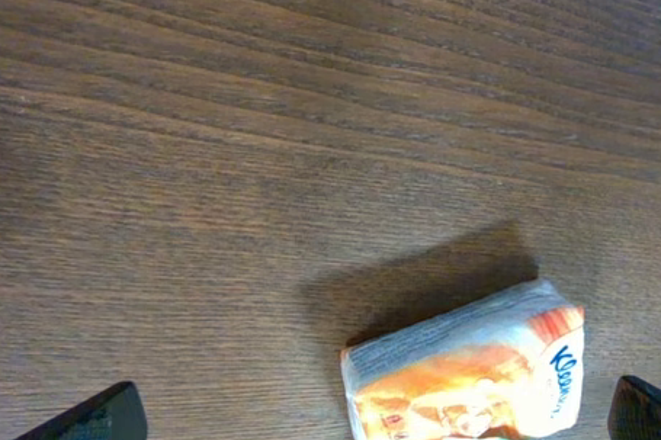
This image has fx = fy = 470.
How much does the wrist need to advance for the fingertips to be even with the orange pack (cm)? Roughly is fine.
around 3 centimeters

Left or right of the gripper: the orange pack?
right

